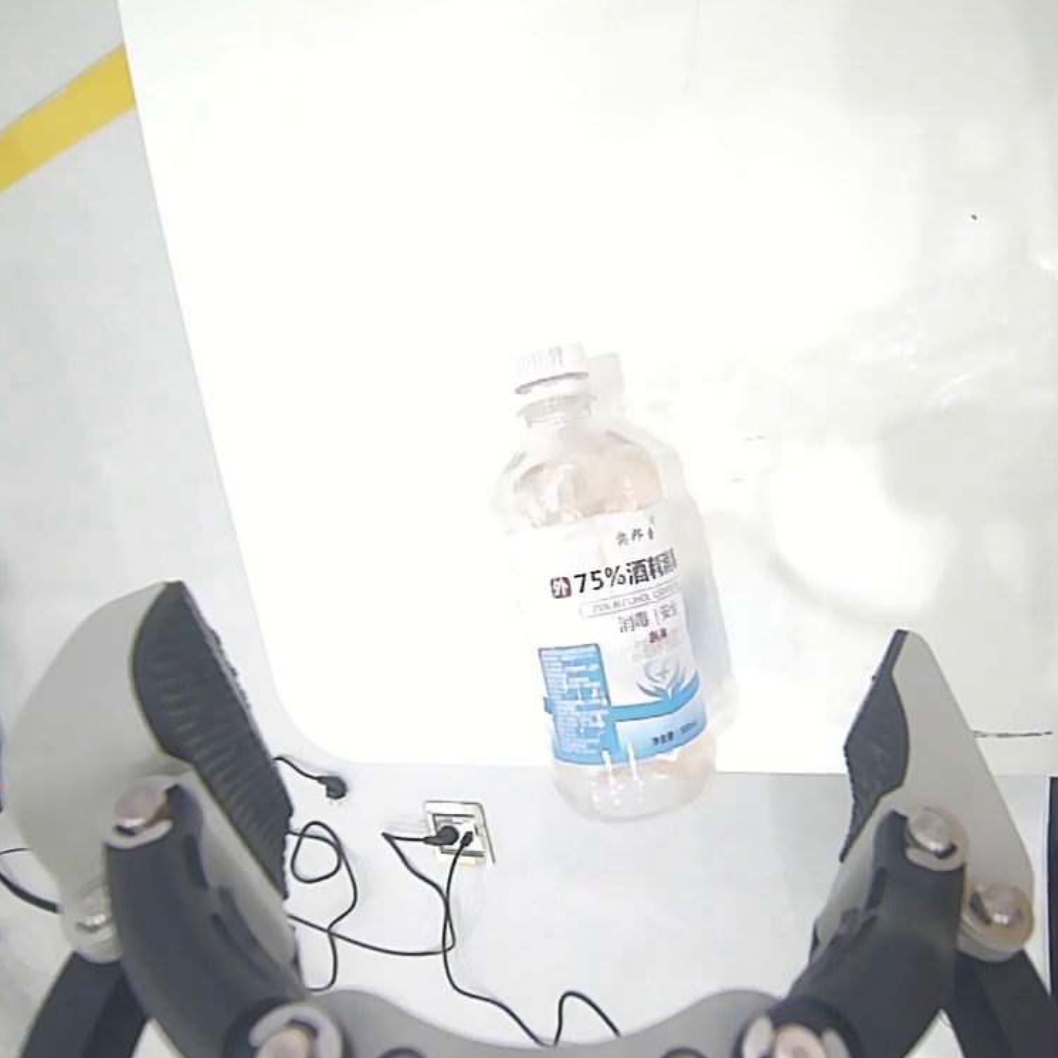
1. What gripper opening do I need for the bottle seen at [580, 502]?
[1] 2.3 inches
[2] 4.8 inches
[1]
2. What's the end-to-end length of the bottle seen at [580, 502]?
[1] 6.9 inches
[2] 10.3 inches
[1]
3. Along the viewing direction, how far away is the bottle seen at [580, 502]?
[1] 5.9 inches
[2] 15.6 inches
[3] 3.6 inches
[4] 9.6 inches
[4]
